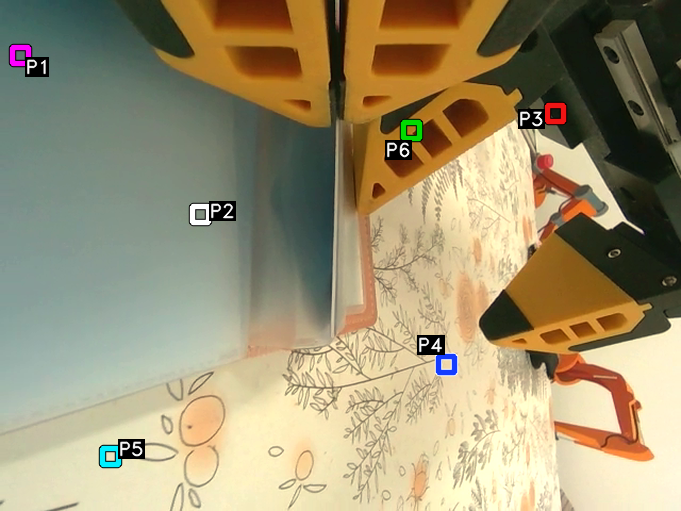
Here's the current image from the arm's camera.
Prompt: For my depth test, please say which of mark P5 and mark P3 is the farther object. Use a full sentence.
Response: Between mark P5 and mark P3, the object deeper in the scene is mark P3.

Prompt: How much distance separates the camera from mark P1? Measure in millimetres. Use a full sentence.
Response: The camera is separated from mark P1 by 71 millimetres.

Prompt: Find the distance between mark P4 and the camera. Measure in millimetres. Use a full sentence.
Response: The photo places mark P4 at a depth of 234 millimetres.

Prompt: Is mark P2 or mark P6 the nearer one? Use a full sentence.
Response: Of mark P6 and mark P2, the one nearer the lens is mark P2.

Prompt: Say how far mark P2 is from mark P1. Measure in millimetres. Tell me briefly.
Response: Straight-line distance, mark P2 to mark P1: 42 millimetres.

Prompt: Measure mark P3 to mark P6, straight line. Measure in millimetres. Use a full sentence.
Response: The straight-line distance between mark P3 and mark P6 is 71 millimetres.

